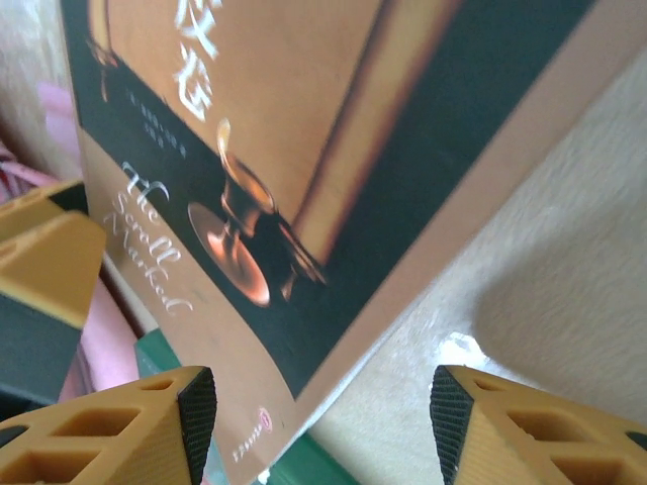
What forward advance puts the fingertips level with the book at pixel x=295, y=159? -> 0.7 inches
